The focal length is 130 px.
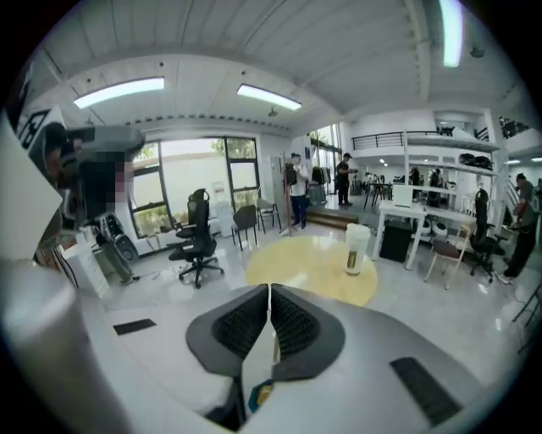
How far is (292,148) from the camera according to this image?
4205 mm

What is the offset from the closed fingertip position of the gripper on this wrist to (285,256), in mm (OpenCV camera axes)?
(88, 147, 560)

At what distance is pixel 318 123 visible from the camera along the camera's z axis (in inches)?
117.78

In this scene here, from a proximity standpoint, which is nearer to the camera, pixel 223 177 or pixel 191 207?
pixel 191 207

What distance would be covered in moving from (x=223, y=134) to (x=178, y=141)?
122.8 centimetres

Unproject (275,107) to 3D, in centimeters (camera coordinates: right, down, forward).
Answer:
(11.7, -265.5, 245.2)

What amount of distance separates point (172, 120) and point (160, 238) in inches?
106.03

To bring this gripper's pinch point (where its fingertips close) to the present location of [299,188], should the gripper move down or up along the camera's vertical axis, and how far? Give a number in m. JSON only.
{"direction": "up", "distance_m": 0.762}

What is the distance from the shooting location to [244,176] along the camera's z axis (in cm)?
378.5

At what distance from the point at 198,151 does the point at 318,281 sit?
3.826 metres

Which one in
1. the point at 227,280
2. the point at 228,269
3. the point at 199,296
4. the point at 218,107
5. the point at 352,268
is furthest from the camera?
the point at 218,107

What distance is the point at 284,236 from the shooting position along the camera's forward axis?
2.823 meters

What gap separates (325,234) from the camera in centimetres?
273.0

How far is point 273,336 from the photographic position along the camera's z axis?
0.809 meters

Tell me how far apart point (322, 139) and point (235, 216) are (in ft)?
17.891

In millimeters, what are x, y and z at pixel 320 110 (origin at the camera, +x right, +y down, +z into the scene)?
(1301, -2837, 2612)

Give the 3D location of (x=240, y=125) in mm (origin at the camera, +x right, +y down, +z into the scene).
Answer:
(-794, -2486, 2911)

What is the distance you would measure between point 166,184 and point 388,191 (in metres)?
6.168

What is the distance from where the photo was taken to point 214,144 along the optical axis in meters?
3.084

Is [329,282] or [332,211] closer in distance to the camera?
[329,282]

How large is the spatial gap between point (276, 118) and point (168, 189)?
3.425 metres

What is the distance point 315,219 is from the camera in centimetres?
352.8

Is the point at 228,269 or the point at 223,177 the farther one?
the point at 223,177

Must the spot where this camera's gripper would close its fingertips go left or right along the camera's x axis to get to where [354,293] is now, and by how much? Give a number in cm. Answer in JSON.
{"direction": "right", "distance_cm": 31.4}

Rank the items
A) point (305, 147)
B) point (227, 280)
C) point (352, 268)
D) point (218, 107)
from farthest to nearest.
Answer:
point (305, 147), point (218, 107), point (227, 280), point (352, 268)

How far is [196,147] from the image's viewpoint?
2.842 m

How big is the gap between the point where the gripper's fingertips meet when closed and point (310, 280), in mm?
455
